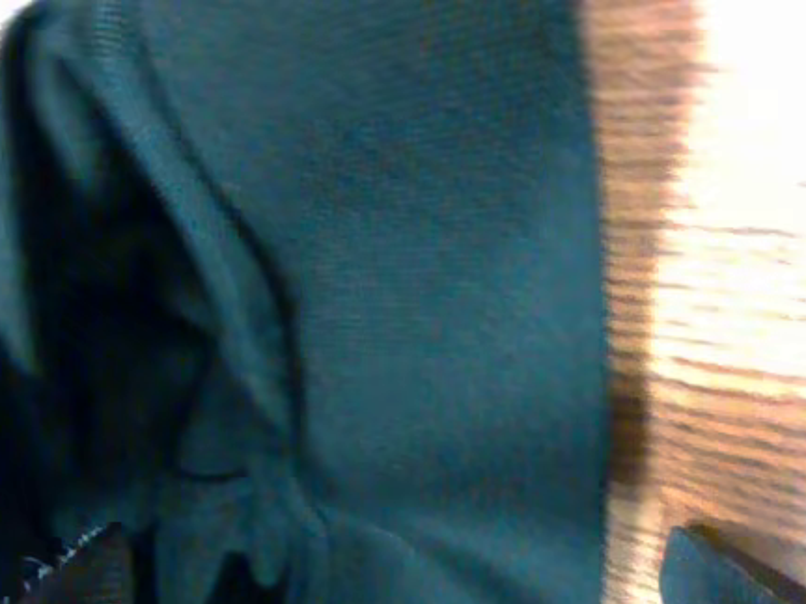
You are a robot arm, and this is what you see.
(1) How much do I need to move up or down, in my own frame, to center the gripper on the garment at 215,308? Roughly is fine.
Solution: Up 3 centimetres.
(2) Can you confirm the garment at 215,308 lies to the right of the end effector? Reply YES or NO.
Solution: NO.
(3) please estimate depth for the garment at 215,308
Roughly is fine.
Solution: 11 centimetres.
